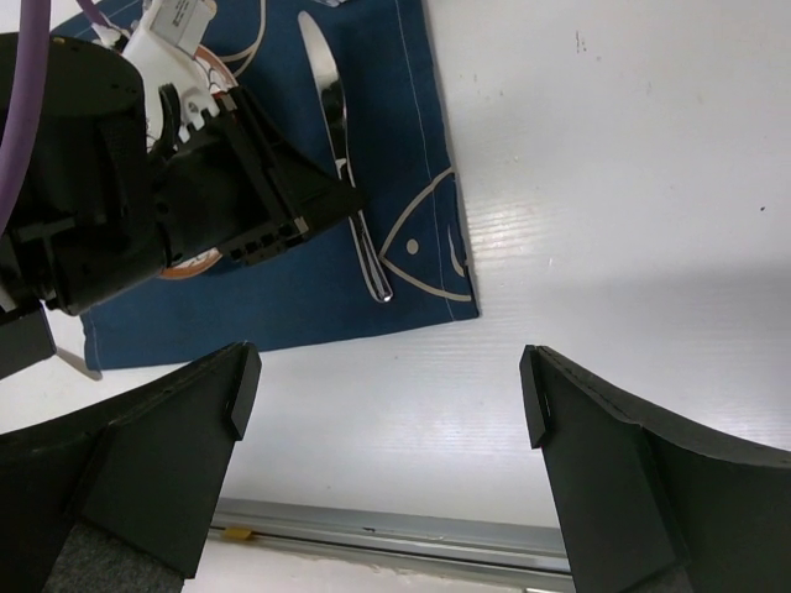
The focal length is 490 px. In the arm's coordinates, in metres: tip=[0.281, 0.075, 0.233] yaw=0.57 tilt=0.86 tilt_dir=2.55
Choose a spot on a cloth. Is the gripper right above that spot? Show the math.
Cloth: pixel (305, 297)
Going straight down, the gripper lands at: (530, 292)
Error right in the image ≈ -0.188 m
Error up in the image ≈ -0.012 m
Image right, in the arm's axes = (cos(yaw), sin(yaw)) = (cos(0.57), sin(0.57)) = (0.842, 0.540)
Image up, in the arm's axes = (-sin(yaw), cos(yaw)) = (-0.540, 0.842)
Move = error right * image right + error up * image up = -0.188 * (0.842, 0.540) + (-0.012) * (-0.540, 0.842) = (-0.152, -0.112) m
Goal = tip + move = (0.281, 0.075) + (-0.152, -0.112) = (0.129, -0.037) m
Length of the move = sqrt((-0.152)^2 + (-0.112)^2) = 0.189 m
Lined up (within 0.02 m)? 0.189 >= 0.02, so no
